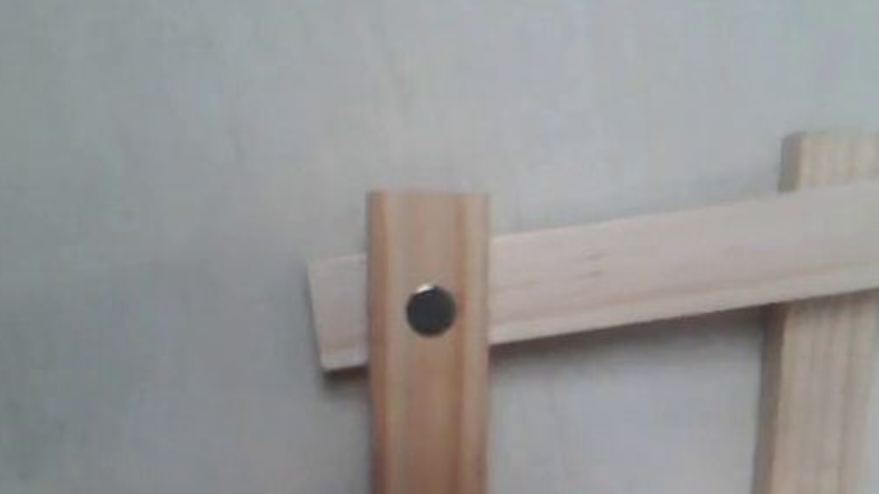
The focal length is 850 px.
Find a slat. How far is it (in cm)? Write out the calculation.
Position in the image: (427, 235)
Edges: (375, 487), (484, 489)
Size in the image = sqrt((484 - 375)**2 + (489 - 487)**2) = 109 px
Actual size ~ 1.6 cm
Depth = focal length * actual size / size in the image = 850 * 1.6 / 109 = 12.5 cm
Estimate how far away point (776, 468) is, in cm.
15.4
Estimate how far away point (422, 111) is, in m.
0.133
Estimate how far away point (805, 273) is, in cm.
14.0
